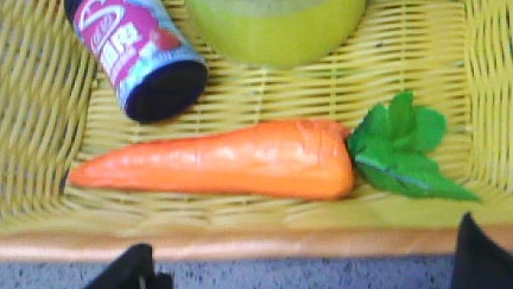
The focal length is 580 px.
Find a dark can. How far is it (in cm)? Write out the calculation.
Location: (156, 73)
Opposite edges: (98, 61), (168, 14)
Apparent span = √((168 - 98)² + (61 - 14)²) = 84 px
Physical span ≈ 4.3 cm
Depth = focal length · physical span / apparent span = 580 · 4.3 / 84 = 29.7 cm
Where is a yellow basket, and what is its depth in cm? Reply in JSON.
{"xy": [494, 51], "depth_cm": 30.8}
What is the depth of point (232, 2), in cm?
29.1
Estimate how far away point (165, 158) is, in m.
0.280
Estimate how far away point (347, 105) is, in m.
0.322
